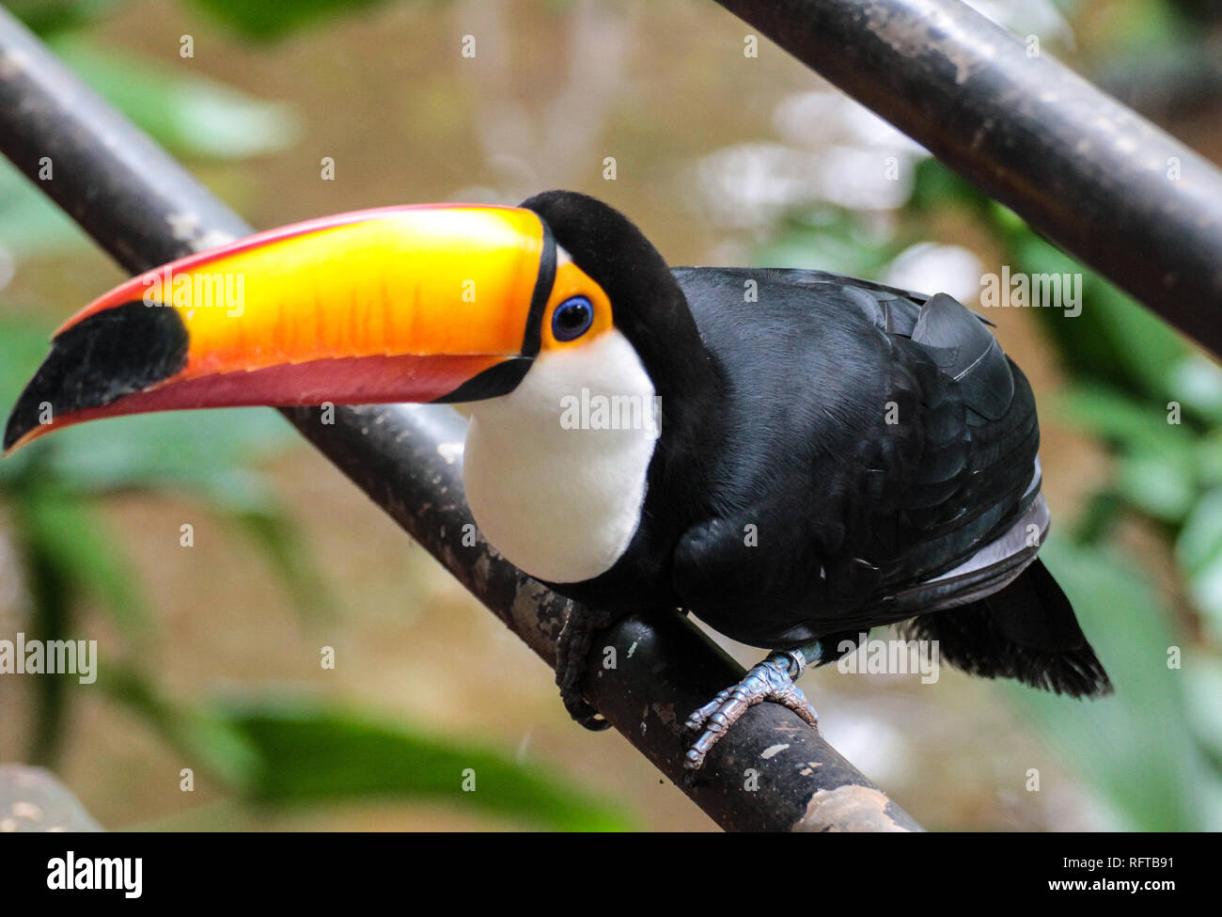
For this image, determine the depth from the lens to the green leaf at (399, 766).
116.8cm.

